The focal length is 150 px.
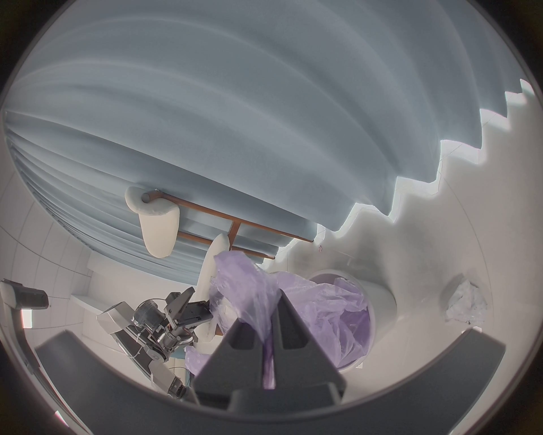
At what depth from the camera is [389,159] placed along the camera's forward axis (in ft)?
1.056

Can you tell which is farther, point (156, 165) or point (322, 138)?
point (156, 165)

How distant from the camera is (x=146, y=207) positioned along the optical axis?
0.322 m

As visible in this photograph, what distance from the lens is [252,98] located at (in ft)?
0.599

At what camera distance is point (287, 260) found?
79.0 cm

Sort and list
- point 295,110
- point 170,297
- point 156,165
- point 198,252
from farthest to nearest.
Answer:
point 198,252, point 156,165, point 170,297, point 295,110

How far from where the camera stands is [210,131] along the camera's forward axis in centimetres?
29.6

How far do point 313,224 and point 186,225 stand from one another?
23.88 inches

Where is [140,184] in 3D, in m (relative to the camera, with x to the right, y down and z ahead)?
(-0.426, -0.108, 0.378)

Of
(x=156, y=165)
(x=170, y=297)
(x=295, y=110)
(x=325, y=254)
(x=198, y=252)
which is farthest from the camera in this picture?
(x=198, y=252)

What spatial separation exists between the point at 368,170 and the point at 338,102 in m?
0.172

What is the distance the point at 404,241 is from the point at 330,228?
0.859 ft

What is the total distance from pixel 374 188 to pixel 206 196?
1.612ft

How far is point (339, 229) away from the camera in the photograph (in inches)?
21.59

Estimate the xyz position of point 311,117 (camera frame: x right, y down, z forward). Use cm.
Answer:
(7.2, -17.4, 22.1)

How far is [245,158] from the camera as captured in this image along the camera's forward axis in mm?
347

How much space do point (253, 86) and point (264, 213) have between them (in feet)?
1.303

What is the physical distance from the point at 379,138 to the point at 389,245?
0.318 metres

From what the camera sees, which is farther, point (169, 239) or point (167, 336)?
point (169, 239)

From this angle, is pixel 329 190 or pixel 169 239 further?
pixel 169 239

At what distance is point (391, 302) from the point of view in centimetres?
29.5

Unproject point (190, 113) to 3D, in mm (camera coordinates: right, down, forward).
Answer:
(-181, -235, 263)

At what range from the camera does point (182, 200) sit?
17.30 inches
